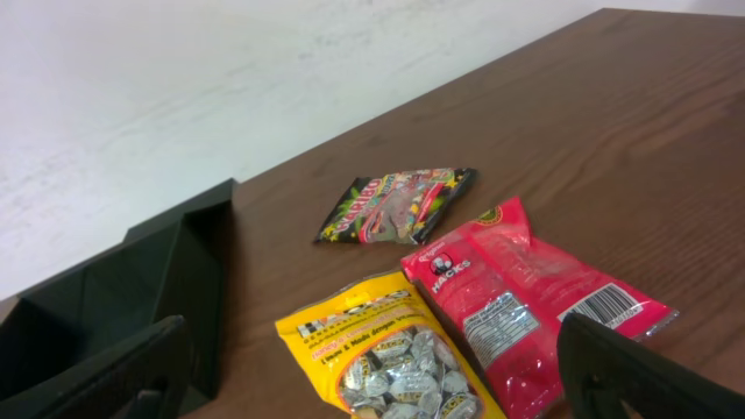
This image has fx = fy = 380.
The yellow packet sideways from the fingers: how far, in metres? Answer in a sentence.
Centering the tool tip on the yellow packet calls for a sideways translation of 0.007 m to the right.
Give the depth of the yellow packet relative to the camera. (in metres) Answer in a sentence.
The image puts the yellow packet at a depth of 0.232 m.
